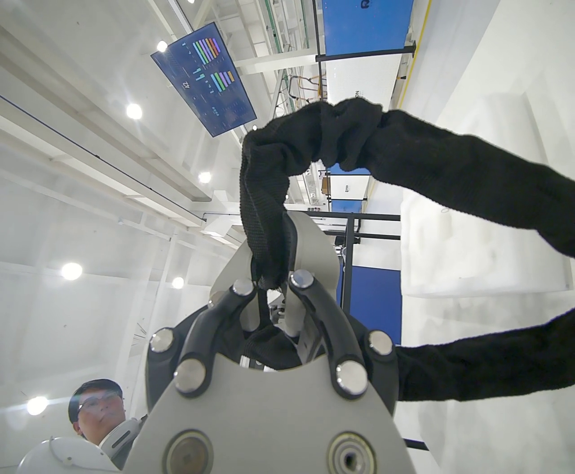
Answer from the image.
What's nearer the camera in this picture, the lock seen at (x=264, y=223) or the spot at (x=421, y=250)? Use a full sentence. The lock seen at (x=264, y=223) and the spot at (x=421, y=250) differ in depth, and the closer of them is the lock seen at (x=264, y=223).
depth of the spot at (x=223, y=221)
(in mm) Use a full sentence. In camera coordinates, the spot at (x=223, y=221) has a depth of 5058 millimeters.
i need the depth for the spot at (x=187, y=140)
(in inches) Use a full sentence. The distance from the camera to the spot at (x=187, y=140) is 166.9 inches.
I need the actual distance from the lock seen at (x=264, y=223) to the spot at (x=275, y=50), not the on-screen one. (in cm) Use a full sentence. The estimated distance from the spot at (x=275, y=50) to the lock seen at (x=264, y=223) is 553.2 centimeters.
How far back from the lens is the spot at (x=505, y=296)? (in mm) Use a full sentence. The range from the camera to the spot at (x=505, y=296) is 214 millimeters.
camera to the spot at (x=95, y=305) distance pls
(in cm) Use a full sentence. The spot at (x=95, y=305) has a depth from the camera of 342.1 centimeters.
